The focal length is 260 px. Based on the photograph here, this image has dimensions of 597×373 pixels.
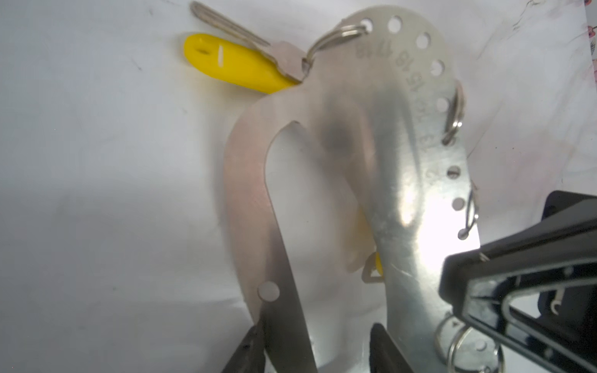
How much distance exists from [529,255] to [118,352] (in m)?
0.130

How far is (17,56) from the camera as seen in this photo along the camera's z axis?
0.077m

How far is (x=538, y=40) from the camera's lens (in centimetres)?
29.8

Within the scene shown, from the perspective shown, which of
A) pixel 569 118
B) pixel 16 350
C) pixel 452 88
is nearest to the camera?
pixel 16 350

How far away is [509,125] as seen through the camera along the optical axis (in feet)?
0.766

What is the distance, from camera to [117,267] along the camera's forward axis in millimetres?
82

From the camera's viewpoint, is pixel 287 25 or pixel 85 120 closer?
pixel 85 120

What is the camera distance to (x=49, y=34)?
0.080 meters

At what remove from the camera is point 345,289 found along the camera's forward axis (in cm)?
12.2

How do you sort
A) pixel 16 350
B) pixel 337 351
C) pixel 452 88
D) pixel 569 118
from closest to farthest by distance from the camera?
pixel 16 350 < pixel 452 88 < pixel 337 351 < pixel 569 118

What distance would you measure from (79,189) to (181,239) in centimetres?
3.0

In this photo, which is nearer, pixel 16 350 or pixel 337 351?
pixel 16 350

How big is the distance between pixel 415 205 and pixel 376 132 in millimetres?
32

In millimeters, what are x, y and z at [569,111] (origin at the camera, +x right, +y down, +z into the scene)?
(386, -100, 341)

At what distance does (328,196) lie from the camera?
0.122m

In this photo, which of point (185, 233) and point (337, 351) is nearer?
point (185, 233)

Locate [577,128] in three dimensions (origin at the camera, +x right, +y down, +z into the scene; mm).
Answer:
(414, -81, 353)

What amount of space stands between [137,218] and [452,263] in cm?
10.5

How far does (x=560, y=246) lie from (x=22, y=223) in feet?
0.515

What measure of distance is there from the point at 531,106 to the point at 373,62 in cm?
28.6

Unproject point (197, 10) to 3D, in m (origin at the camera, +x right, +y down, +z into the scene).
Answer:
(-0.037, -0.061, 0.101)

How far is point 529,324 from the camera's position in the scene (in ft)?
0.252

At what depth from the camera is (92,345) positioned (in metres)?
0.078
